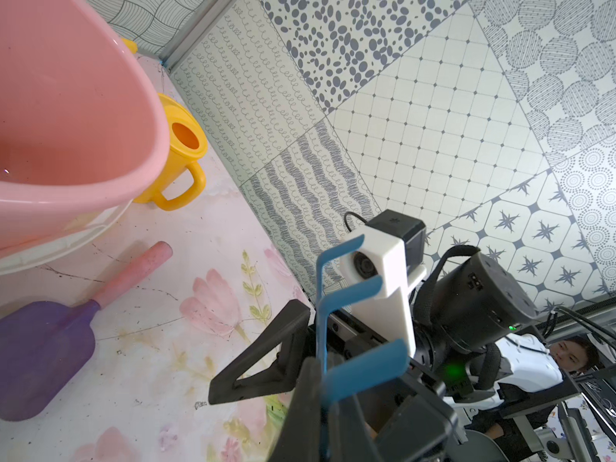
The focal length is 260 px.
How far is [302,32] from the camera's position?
0.576 meters

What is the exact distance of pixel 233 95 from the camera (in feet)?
2.175

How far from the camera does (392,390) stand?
0.152m

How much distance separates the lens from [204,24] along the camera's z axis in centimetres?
62.0

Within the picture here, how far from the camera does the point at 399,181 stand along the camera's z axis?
597 mm

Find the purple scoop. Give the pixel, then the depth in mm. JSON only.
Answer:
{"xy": [26, 356], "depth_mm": 233}

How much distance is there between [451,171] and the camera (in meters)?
0.559

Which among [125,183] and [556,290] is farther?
[556,290]

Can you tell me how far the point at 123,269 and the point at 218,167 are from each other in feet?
1.135

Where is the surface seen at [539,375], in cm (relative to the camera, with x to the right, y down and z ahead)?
(32.1, 18.8, 34.4)

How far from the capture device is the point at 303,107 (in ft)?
2.031

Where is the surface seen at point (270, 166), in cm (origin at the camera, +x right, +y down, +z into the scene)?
(-9.7, -16.0, 68.4)

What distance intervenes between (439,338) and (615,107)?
0.604 m

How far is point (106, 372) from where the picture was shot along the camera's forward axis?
0.278 meters

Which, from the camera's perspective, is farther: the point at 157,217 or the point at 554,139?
the point at 554,139

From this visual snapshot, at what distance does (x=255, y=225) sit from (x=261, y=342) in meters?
0.473

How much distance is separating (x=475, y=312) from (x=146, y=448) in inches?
13.16

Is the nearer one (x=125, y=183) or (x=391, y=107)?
(x=125, y=183)
